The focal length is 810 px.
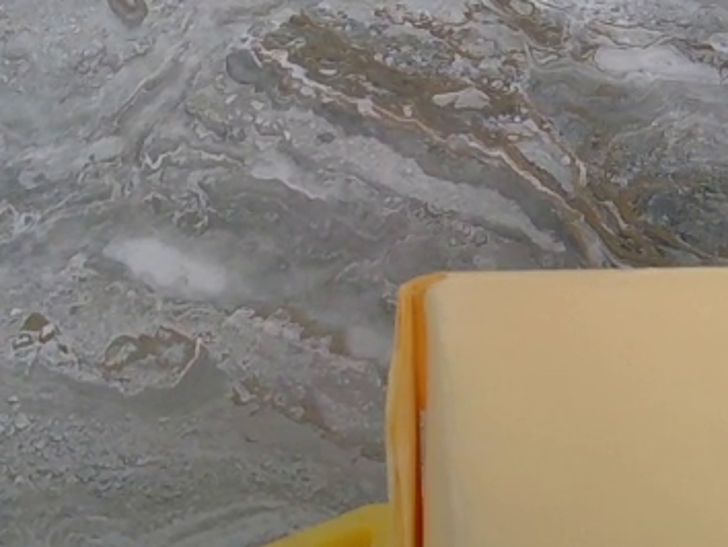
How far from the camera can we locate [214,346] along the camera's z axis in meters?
0.197

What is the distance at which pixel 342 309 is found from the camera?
20.1 cm

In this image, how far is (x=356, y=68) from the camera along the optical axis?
0.801 ft

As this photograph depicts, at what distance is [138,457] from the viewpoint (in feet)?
0.601

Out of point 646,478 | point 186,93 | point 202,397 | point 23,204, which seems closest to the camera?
point 646,478

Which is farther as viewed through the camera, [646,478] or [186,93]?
[186,93]

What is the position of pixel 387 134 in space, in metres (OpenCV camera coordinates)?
(0.007, -0.040, 0.231)

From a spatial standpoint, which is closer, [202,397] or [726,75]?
[202,397]

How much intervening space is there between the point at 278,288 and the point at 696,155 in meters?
0.125

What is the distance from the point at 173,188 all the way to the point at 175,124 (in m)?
0.023

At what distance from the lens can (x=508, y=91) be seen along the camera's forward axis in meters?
0.239

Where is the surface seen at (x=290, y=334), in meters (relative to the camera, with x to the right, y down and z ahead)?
(-0.017, 0.015, 0.198)

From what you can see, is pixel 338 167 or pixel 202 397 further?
pixel 338 167

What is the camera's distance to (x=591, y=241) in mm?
211

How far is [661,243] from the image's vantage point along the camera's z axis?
211mm

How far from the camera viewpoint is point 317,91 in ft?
0.786

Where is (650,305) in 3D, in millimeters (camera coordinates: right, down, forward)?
(25, 3, 70)

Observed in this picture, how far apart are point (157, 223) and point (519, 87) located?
11.2cm

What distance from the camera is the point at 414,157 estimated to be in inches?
8.90

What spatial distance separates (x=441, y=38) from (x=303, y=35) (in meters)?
0.043

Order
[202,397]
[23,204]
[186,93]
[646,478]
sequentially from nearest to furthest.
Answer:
[646,478]
[202,397]
[23,204]
[186,93]

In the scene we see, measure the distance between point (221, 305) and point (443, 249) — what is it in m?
0.058

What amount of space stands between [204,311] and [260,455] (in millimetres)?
40
